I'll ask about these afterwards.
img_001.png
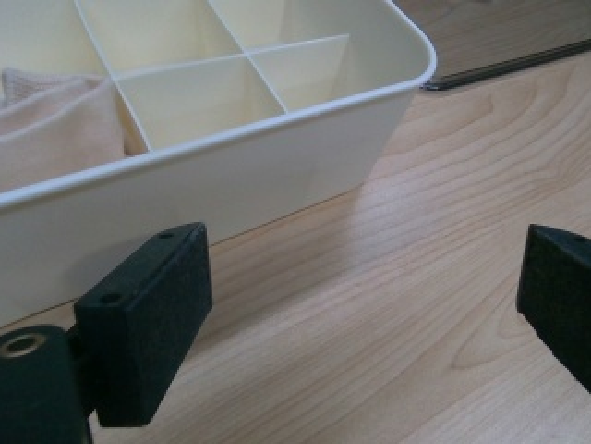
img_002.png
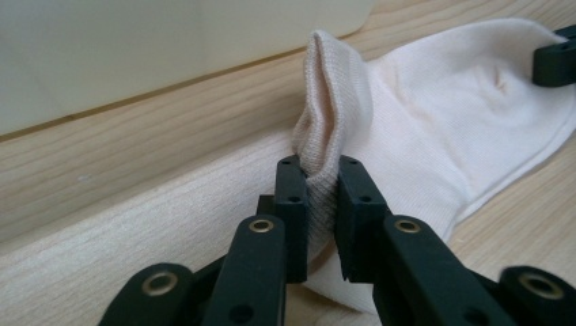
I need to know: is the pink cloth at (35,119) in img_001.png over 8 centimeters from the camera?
Yes.
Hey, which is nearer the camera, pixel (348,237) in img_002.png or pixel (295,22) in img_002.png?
pixel (348,237) in img_002.png
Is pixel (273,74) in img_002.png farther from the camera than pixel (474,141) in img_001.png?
No.
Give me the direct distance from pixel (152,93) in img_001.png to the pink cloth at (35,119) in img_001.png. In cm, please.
5.2
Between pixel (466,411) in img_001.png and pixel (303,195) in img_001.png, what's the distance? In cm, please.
11.7
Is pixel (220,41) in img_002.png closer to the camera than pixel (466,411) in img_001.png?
Yes.
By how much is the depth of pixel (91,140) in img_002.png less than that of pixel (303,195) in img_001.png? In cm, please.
6.8
